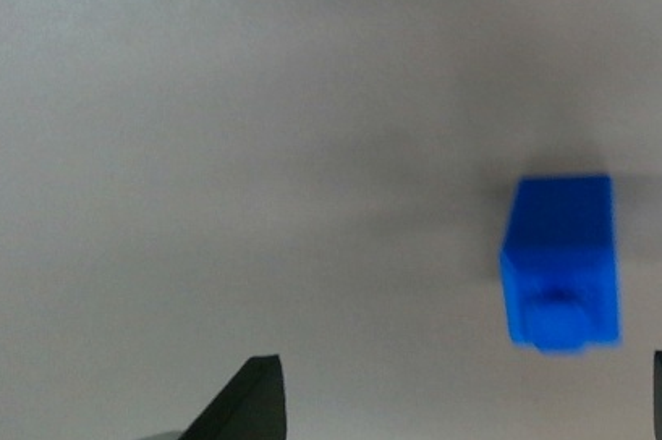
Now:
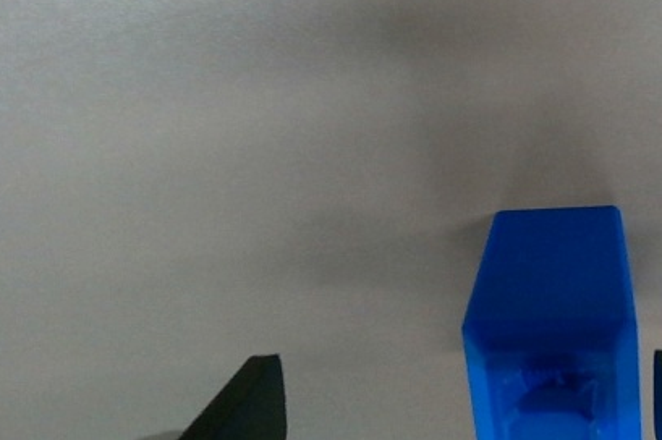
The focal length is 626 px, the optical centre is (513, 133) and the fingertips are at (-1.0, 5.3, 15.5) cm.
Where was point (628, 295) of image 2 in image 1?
[614, 243]
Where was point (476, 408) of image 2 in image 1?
[509, 310]
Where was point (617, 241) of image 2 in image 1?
[607, 204]
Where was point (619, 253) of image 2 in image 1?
[608, 213]
